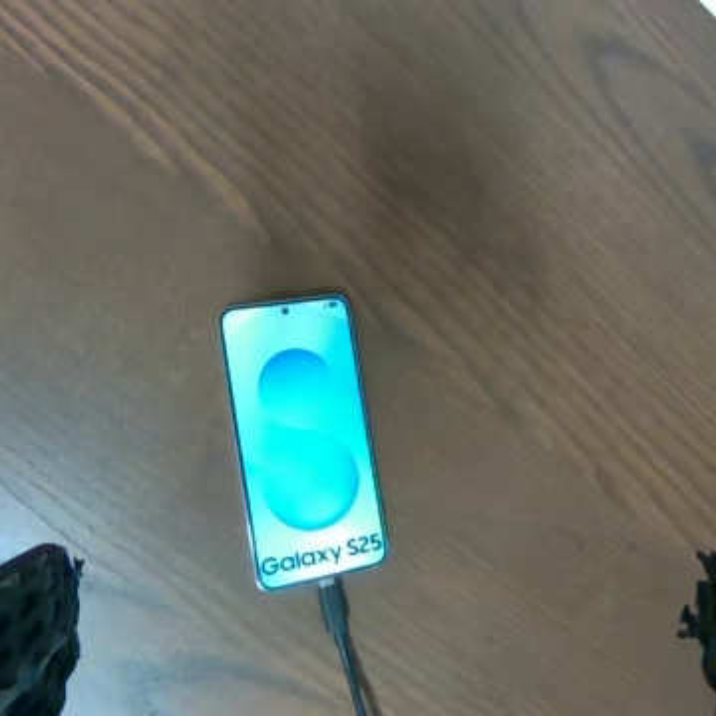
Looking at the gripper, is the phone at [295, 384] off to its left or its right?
Compared with the jaws, the phone is off to the left.
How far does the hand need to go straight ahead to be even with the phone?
The approach depth from the fingertips to the phone is about 22.6 centimetres.
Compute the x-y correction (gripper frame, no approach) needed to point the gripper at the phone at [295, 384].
To line the gripper up with the phone at [295, 384] in its own frame, it should move 4.7 centimetres to the left and 8.8 centimetres down.
